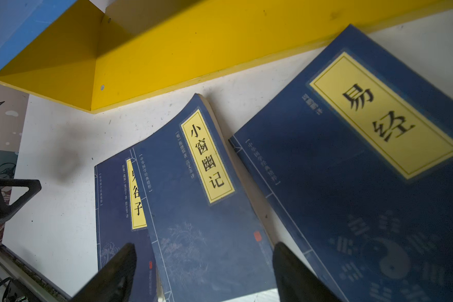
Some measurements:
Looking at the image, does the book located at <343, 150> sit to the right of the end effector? yes
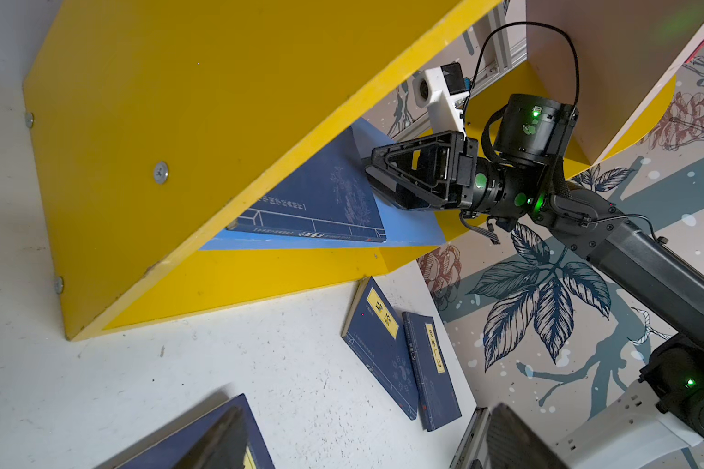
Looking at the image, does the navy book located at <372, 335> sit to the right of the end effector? yes
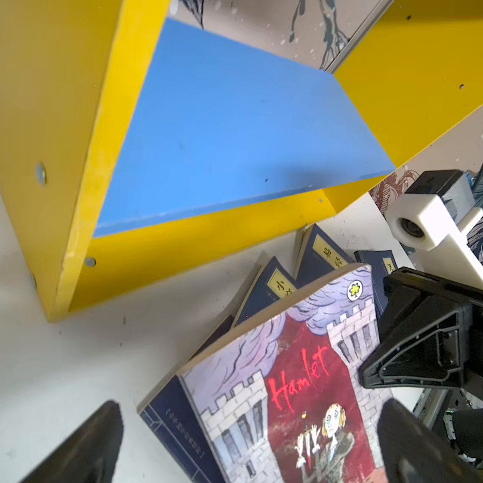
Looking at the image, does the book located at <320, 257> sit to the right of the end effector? yes
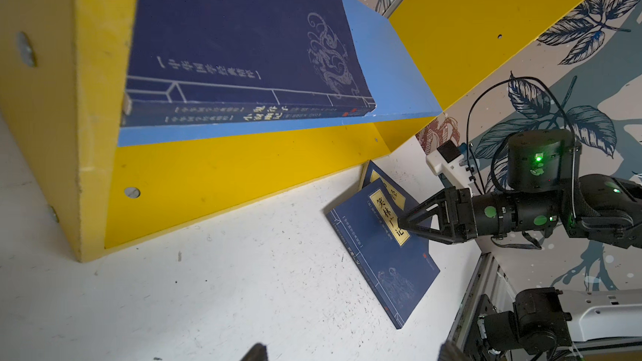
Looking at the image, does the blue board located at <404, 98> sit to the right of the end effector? yes
